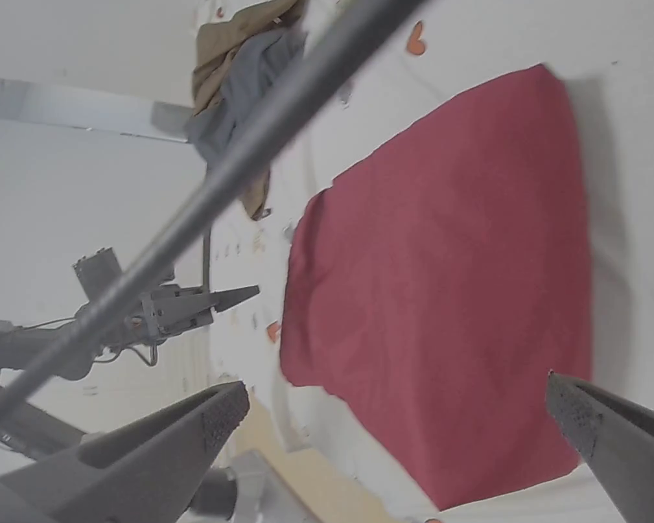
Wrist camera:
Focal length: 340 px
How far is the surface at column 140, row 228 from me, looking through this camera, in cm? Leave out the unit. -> 306.4
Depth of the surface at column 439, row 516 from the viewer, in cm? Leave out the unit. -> 28.1
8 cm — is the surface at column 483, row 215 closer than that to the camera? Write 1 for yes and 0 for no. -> 0
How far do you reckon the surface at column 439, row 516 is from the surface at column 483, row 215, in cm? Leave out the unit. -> 30.4
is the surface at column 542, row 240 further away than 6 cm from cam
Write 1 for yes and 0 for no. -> 1
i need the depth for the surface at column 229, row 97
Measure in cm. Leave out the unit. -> 58.4
